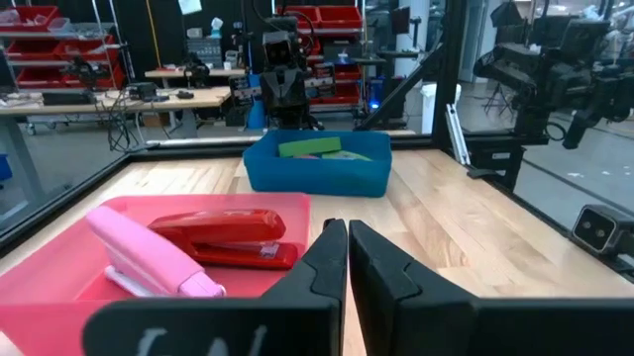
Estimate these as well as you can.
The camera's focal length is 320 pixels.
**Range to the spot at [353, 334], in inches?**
10.6 inches

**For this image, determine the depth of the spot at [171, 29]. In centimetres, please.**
396.8 centimetres

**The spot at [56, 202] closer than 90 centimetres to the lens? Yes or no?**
yes

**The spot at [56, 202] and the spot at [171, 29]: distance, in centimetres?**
421.0 centimetres

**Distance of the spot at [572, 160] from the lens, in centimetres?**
304.6 centimetres

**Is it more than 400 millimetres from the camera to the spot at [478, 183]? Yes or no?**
yes

